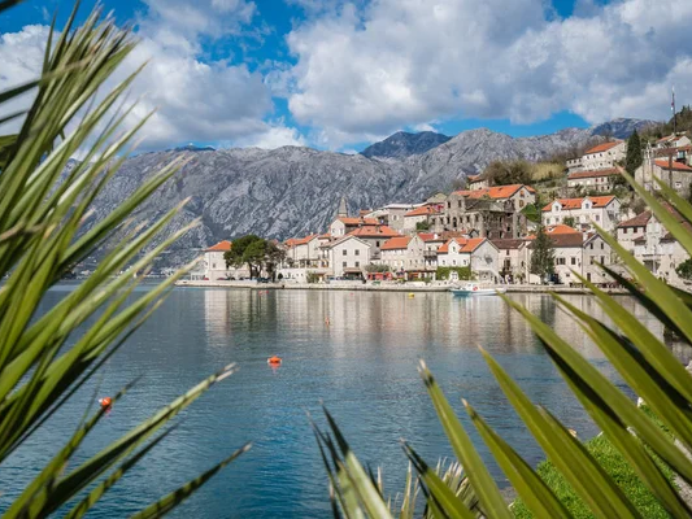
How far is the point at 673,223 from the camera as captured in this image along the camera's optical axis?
99cm

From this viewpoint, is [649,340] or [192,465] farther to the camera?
[192,465]

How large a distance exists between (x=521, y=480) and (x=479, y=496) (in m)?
0.06

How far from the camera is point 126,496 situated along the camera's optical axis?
14530 mm

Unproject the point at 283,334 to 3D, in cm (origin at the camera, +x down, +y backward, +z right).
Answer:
(503, -4608, -420)

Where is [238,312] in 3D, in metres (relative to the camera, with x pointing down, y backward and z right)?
(5.05, -65.64, -10.34)

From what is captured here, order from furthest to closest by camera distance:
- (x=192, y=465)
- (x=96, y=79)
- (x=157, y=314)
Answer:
(x=157, y=314), (x=192, y=465), (x=96, y=79)

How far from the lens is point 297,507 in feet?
46.7

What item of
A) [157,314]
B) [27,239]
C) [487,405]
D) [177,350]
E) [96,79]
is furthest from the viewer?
[157,314]

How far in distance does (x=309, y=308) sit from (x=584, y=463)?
69.5 meters

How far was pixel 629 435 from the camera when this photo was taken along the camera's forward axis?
2.91 ft

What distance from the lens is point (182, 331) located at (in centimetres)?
4866

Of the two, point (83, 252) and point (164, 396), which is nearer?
point (83, 252)

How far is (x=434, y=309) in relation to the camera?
6534 centimetres

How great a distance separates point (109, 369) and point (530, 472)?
33.1 m

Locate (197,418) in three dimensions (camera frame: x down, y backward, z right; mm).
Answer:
(5091, -21889, -4737)

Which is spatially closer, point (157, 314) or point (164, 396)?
point (164, 396)

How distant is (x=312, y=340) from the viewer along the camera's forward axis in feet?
139

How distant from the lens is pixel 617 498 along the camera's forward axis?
0.90m

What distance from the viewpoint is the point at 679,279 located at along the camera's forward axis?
63859mm

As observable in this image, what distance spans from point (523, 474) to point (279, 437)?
19.7 meters

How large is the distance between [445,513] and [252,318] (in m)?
57.9

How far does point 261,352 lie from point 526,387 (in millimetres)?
15737
